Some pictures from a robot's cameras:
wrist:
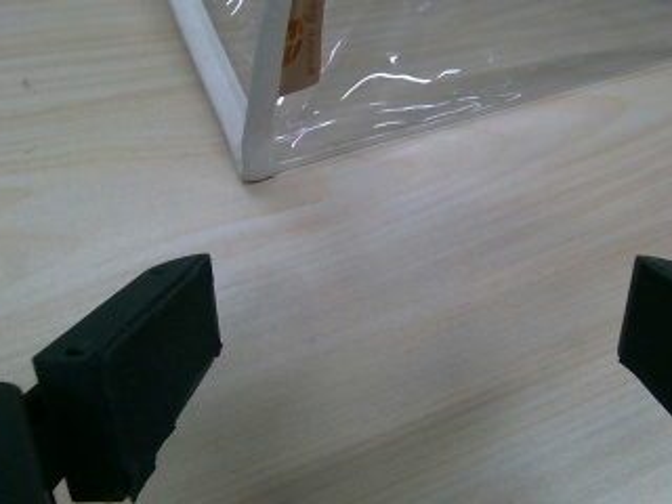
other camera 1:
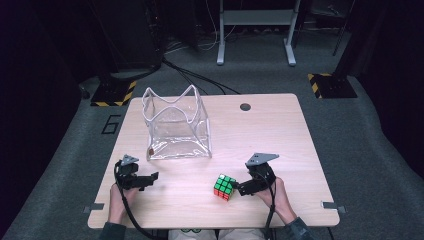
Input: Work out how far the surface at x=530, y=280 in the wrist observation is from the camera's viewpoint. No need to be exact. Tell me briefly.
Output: About 0.14 m from the camera.
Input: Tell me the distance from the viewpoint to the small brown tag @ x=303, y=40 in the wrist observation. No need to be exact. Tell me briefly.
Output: Depth: 0.12 m.
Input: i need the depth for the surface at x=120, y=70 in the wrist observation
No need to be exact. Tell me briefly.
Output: Maybe 0.17 m.
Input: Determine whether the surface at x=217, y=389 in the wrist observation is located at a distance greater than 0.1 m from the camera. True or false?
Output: true
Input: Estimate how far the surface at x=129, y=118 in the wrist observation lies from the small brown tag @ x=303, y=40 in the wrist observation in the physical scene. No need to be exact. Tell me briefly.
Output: Just about 0.07 m.
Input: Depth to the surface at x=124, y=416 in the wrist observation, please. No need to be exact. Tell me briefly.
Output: Roughly 0.07 m.
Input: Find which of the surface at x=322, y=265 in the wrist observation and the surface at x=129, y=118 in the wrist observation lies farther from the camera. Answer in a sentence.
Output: The surface at x=129, y=118 in the wrist observation, it's more distant.
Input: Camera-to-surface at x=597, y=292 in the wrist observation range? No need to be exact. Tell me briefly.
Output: 0.14 m, roughly.
